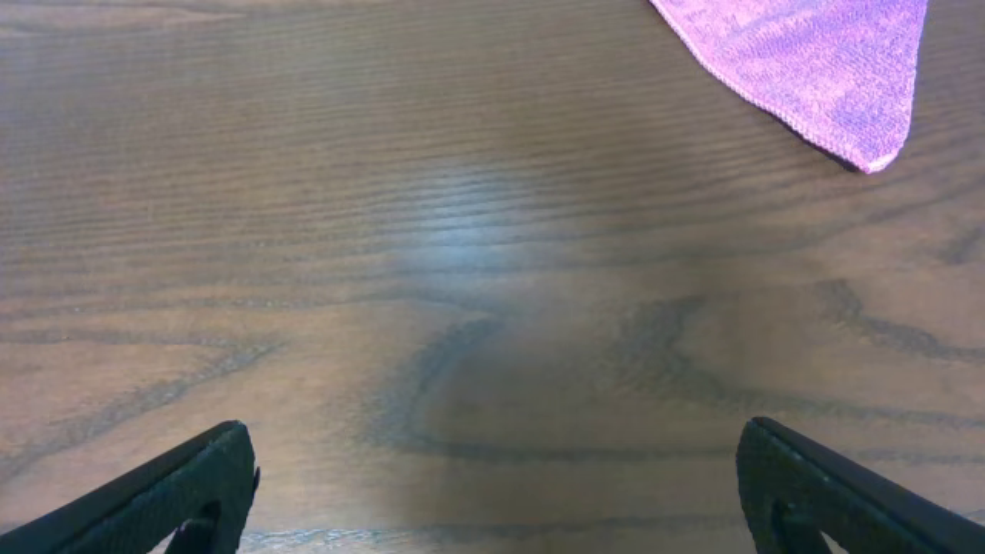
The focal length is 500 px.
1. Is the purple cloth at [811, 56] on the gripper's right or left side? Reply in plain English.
Looks like right.
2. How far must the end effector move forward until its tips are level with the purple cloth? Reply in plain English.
6.8 inches more.
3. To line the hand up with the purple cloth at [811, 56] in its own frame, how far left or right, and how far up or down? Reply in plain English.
It's 5.7 inches right and 2.7 inches up in the gripper's frame.
